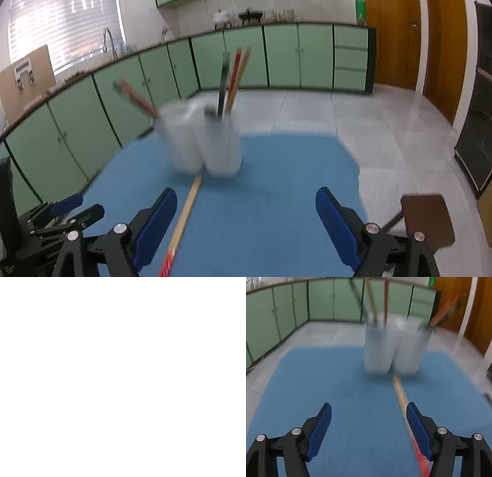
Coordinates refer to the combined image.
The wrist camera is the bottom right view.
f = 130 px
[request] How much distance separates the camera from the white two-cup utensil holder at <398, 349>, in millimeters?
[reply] Looks like 291 mm.
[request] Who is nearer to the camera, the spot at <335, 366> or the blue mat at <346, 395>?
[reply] The blue mat at <346, 395>.
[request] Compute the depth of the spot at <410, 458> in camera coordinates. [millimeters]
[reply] The depth is 173 mm.
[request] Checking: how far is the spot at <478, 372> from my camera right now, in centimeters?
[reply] Looks like 129.8 cm.
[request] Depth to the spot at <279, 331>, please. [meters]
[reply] Maybe 1.298 m.
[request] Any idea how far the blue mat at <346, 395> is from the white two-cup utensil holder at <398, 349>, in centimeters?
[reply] Just about 15.0 cm.
